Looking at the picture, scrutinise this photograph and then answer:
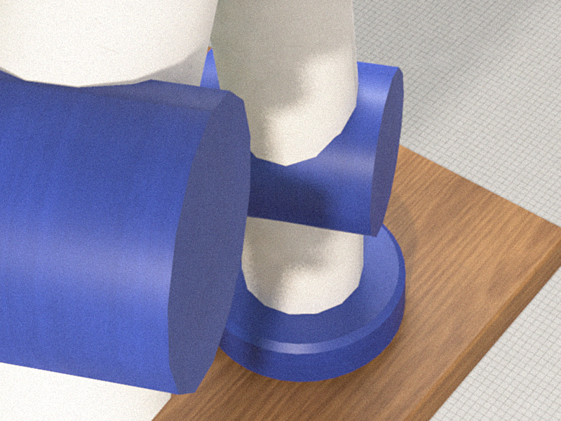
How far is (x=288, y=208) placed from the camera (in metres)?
0.919

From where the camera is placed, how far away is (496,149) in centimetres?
240.4

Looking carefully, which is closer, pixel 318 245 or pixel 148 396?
pixel 148 396

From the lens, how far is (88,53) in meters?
0.511

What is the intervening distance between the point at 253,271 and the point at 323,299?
0.143 feet

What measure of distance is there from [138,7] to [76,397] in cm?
12.2

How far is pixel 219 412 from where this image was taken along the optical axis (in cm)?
100.2

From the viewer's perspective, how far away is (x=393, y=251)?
3.387 ft

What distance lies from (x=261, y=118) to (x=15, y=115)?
1.242 feet

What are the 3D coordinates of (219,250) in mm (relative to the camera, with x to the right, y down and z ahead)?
(-19, 12, 534)

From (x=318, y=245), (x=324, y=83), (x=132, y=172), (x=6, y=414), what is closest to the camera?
(x=132, y=172)

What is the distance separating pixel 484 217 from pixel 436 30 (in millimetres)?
1503

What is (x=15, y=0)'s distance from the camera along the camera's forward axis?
0.525 metres

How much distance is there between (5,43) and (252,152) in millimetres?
391

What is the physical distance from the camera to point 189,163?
482 mm

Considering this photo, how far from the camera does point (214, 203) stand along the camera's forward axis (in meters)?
0.518

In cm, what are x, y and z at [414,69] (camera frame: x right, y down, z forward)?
(19.5, -20.4, 251.5)

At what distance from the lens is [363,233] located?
925 mm

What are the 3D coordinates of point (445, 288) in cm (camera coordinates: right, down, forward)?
(10.1, 4.8, 105.7)

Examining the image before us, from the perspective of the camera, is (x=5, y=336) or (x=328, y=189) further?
(x=328, y=189)

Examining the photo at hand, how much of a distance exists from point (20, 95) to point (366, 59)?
80.66 inches

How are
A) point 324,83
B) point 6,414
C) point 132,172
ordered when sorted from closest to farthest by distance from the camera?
point 132,172, point 6,414, point 324,83

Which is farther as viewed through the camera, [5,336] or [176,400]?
[176,400]
